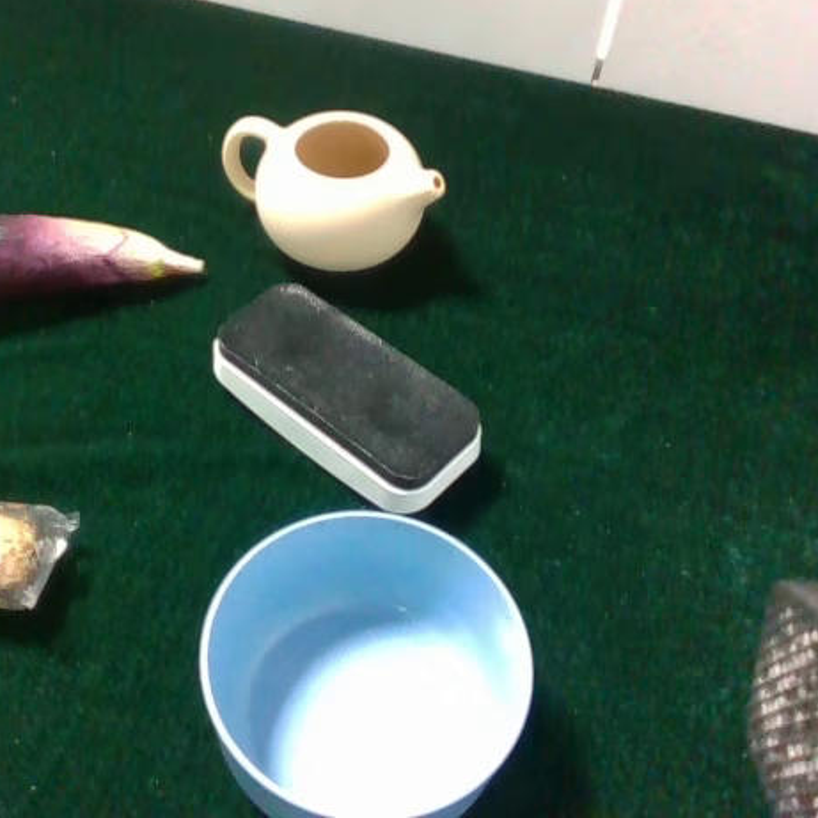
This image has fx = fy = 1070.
If we only count the gripper's forward direction, how far is the bowl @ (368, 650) from the fingertips, in metres? Number only.
0.253
The bowl right of the gripper? Return a boolean.
True
